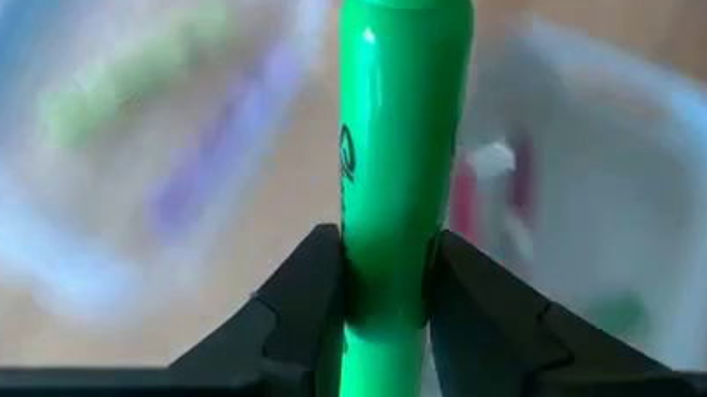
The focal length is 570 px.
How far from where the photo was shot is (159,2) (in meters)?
0.329

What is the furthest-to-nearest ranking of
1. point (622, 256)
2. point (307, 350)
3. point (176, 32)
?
point (176, 32) > point (622, 256) > point (307, 350)

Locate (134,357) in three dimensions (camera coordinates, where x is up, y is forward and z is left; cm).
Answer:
(-8.2, 29.5, 11.3)

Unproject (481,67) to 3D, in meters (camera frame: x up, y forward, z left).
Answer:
(0.076, 0.321, -0.073)

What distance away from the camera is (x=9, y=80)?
0.320m

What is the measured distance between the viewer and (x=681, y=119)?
25.6cm

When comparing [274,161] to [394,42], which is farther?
[274,161]

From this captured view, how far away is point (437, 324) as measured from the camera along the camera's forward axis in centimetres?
9.1

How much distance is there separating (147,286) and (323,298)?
25.2cm

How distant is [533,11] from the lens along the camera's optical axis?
0.328 meters

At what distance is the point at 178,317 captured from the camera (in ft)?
0.979

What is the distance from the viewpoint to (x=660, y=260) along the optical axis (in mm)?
298

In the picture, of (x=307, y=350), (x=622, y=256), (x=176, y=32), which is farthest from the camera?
(x=176, y=32)

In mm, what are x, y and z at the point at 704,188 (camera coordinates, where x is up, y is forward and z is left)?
(5, 308, -190)

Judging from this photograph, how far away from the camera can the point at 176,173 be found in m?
0.311

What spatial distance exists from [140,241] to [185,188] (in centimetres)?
3.7

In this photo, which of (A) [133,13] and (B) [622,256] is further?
(A) [133,13]

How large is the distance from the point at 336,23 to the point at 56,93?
168mm

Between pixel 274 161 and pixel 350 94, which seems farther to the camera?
pixel 274 161

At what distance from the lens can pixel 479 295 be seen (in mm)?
78

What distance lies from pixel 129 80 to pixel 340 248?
270 mm

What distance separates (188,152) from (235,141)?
1.08 inches

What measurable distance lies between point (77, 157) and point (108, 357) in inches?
4.37
